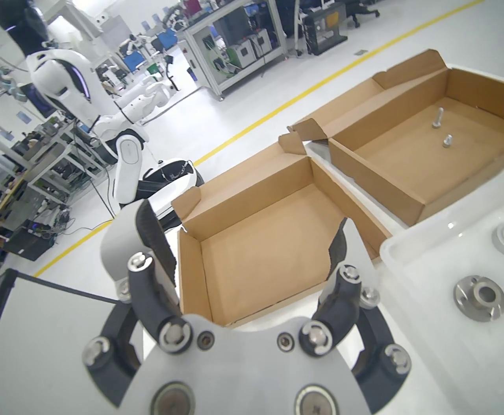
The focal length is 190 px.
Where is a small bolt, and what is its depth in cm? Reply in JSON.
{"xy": [436, 124], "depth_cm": 35.5}
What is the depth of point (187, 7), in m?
2.165
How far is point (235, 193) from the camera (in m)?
0.409
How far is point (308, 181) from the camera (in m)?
0.408
